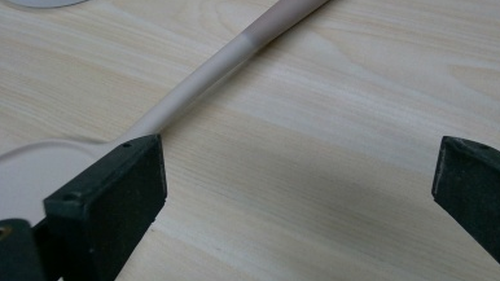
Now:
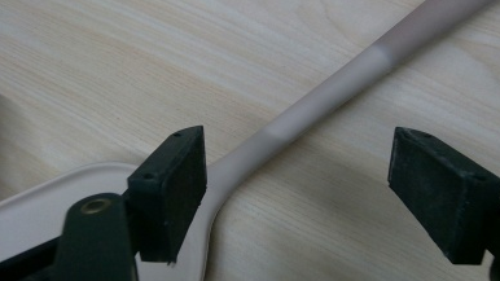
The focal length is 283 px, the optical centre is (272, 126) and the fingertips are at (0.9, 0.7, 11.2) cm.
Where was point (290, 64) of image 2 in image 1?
[193, 57]
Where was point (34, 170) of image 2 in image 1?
out of view
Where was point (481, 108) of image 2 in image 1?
[331, 73]
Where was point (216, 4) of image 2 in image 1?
[141, 21]
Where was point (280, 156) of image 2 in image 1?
[186, 124]
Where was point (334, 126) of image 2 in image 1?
[228, 99]
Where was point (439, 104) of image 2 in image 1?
[301, 73]
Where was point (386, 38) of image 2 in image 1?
[252, 26]
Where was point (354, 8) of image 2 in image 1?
[239, 13]
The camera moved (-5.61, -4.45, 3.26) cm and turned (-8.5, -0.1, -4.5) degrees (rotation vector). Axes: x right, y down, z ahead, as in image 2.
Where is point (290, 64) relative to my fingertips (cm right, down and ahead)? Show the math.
Same point in image 1: (193, 57)
Lens distortion: small
Without the rotation = (193, 57) rotated by (8.5, 0.1, 4.5) degrees = (197, 4)
Disparity in x = 197 - 290 = -93 px
Pixels from centre = 197 - 272 = -75 px
Depth = (focal length * move right - pixels from centre * move ahead) / disparity = (283 * (-5.61) - (-75) * 3.26) / (-93) = (-1587.63 - (-244.5)) / (-93) = -1343.13 / (-93) = 14.4 cm
Right of the camera = (x - centre x) * depth / focal length = (290 - 272) * 14.4 / 283 = 0.9 cm
Down from the camera = (y - centre y) * depth / focal length = (64 - 126) * 14.4 / 283 = -3.2 cm
Offset = (right, down, depth) - fingertips = (0.9, -3.2, 14.4) - (0.9, 0.7, 11.2) = (0.0, -3.9, 3.2) cm
Between the fingers? no
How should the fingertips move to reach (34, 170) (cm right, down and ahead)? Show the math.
Same point in image 1: out of view, so can't triangulate
Depth by eye ≈ 15.7 cm
Right of the camera ≈ -13.4 cm
Down from the camera ≈ 2.5 cm
Offset = (right, down, depth) - fingertips = (-13.4, 2.5, 15.7) - (0.9, 0.7, 11.2) = (-14.3, 1.8, 4.5) cm
Between the fingers? no
